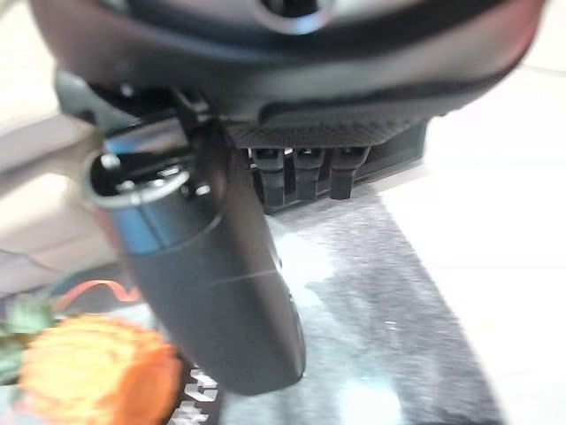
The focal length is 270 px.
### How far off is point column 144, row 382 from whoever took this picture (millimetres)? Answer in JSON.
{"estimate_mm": 232}

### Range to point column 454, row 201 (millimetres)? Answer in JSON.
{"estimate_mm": 592}

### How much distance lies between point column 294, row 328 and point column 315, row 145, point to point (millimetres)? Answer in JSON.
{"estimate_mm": 58}

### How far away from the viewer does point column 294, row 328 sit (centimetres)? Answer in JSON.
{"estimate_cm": 8.7}

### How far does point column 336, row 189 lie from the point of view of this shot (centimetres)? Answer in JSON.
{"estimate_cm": 15.4}

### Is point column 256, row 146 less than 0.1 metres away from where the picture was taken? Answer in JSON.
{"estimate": true}

